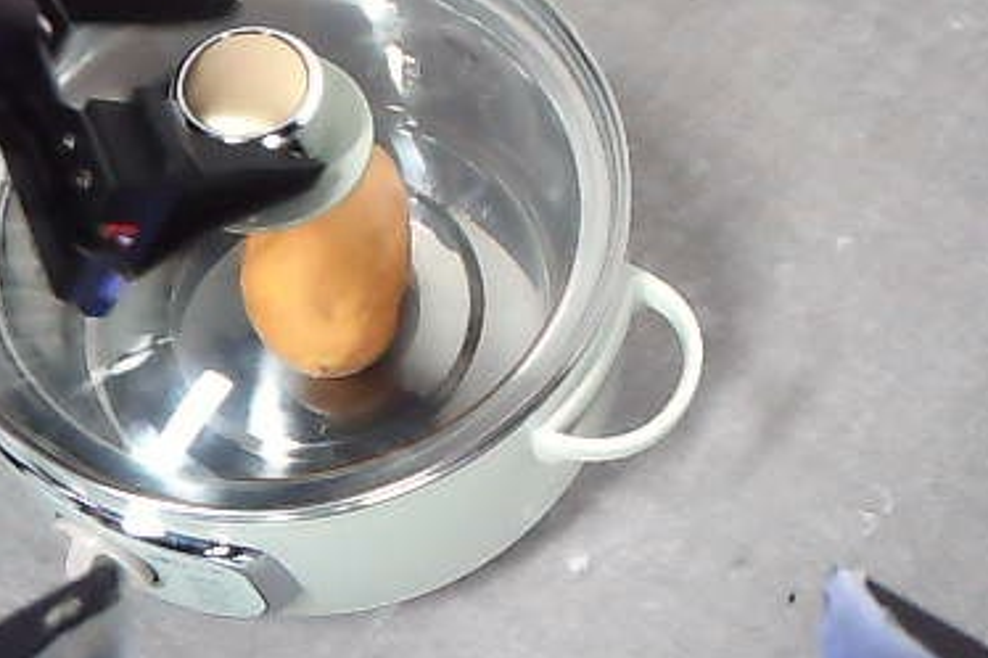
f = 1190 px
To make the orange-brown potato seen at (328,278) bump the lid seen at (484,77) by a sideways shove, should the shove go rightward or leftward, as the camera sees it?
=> rightward
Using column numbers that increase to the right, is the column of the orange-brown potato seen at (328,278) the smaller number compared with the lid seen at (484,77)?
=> yes
